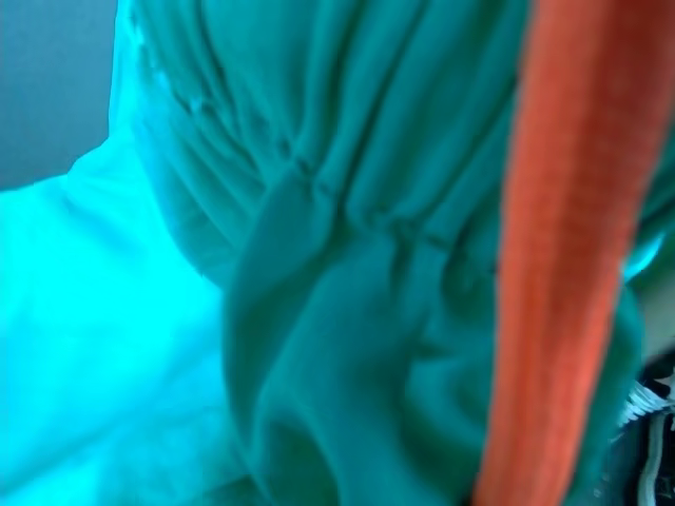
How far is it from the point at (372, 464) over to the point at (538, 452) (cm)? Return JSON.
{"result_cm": 3.1}
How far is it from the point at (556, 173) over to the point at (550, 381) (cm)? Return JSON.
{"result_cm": 3.7}
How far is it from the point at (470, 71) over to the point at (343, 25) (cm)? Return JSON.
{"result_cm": 2.3}
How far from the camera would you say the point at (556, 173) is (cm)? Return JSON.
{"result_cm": 6.8}
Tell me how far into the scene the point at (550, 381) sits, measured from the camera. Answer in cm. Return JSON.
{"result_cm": 7.4}
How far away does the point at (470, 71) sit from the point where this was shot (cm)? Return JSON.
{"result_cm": 6.6}
